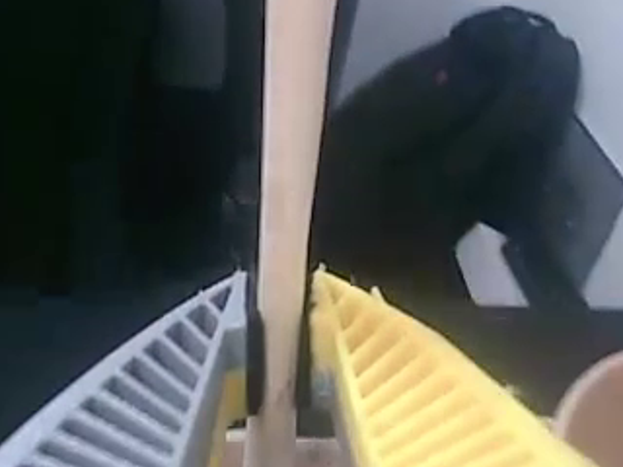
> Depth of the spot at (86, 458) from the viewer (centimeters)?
9.2 centimeters
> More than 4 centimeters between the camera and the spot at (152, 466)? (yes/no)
yes
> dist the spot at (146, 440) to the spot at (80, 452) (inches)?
0.3 inches
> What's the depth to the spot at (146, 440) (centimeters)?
9.6 centimeters
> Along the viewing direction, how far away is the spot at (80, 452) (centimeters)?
9.3 centimeters
